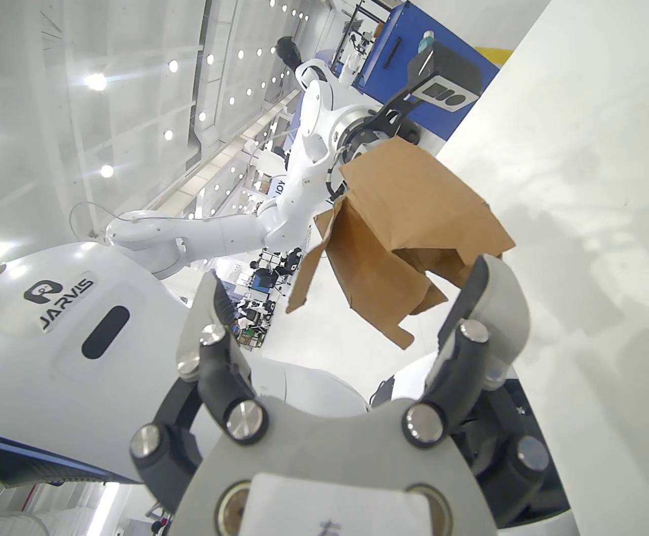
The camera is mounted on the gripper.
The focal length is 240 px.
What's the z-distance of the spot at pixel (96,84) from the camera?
310.0 centimetres

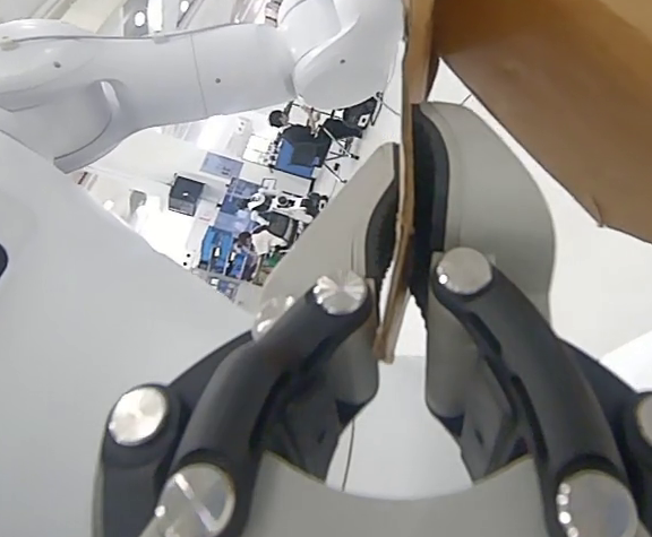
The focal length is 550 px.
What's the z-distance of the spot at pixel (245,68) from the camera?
50.6 centimetres

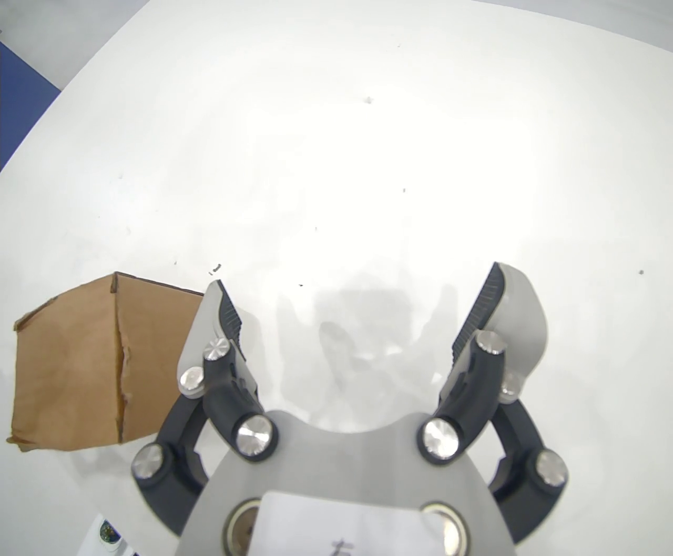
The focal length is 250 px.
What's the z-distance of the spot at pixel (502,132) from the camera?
20.7 centimetres

